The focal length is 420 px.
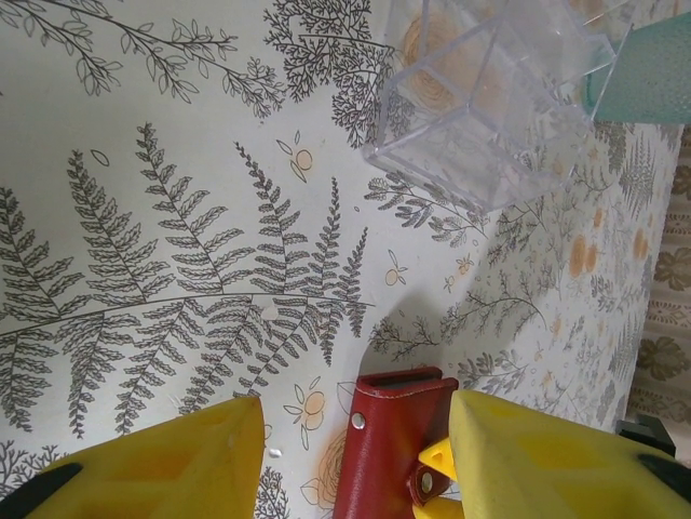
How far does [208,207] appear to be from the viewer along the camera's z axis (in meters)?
0.134

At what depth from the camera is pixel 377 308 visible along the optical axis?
198 millimetres

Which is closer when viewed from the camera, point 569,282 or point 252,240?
point 252,240

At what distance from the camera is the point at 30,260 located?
0.104 meters

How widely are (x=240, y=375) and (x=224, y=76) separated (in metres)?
0.101

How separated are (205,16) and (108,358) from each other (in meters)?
0.104

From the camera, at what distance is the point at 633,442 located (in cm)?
6.6

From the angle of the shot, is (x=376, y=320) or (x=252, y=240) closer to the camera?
(x=252, y=240)

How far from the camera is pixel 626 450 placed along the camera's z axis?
6.4 cm

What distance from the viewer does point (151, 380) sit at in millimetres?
129

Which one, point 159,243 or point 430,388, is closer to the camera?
point 159,243

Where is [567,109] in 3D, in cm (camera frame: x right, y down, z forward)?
(16.3, -11.2, 31.1)

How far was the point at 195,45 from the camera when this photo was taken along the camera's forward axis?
0.407 feet

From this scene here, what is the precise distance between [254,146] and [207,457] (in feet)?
0.340

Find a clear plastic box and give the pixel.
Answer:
[486,97]

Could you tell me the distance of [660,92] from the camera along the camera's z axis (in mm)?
283

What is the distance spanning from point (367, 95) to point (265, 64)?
50 mm

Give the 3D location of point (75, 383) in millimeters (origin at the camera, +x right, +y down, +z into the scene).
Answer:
(-75, 34, 115)
